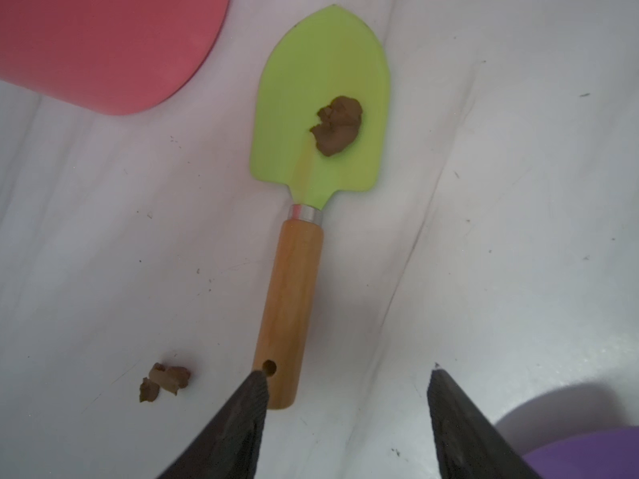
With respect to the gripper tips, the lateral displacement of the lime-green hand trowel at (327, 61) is 1 cm to the left.
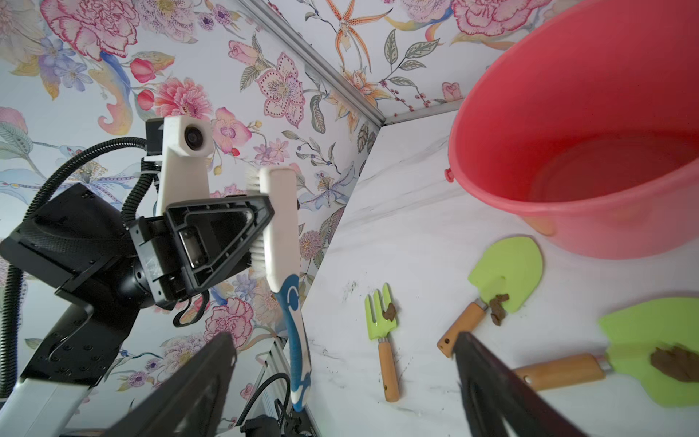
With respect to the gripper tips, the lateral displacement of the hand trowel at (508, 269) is 23 cm to the right.
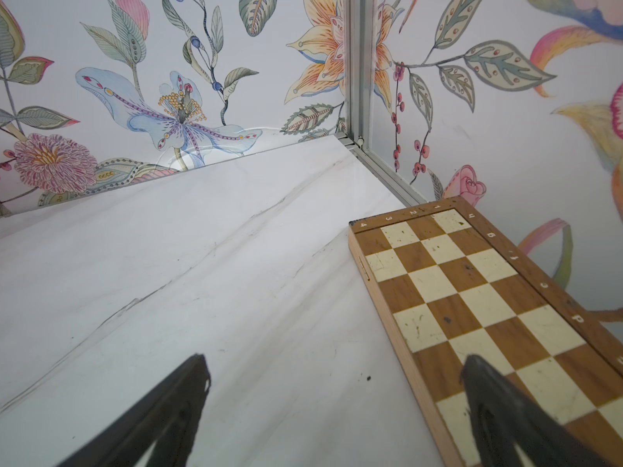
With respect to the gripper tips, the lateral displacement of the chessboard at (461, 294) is 9 cm to the right.
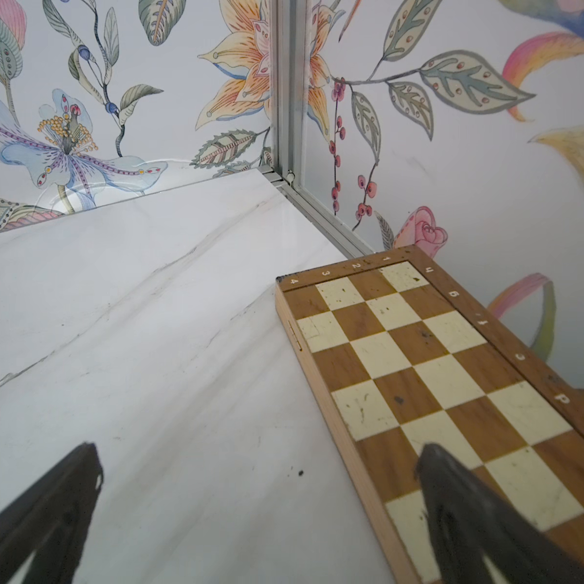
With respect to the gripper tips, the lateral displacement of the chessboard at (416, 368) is 9 cm to the right.
